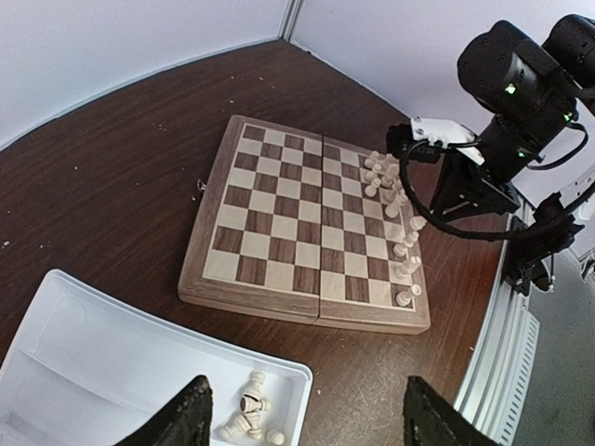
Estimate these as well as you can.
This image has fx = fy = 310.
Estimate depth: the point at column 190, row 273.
~294 millimetres.
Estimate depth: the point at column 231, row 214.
~346 millimetres.
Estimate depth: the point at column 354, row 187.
~430 millimetres.
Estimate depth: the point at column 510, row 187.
~276 millimetres.
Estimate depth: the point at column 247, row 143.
~417 millimetres.
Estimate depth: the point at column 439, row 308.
~391 millimetres.
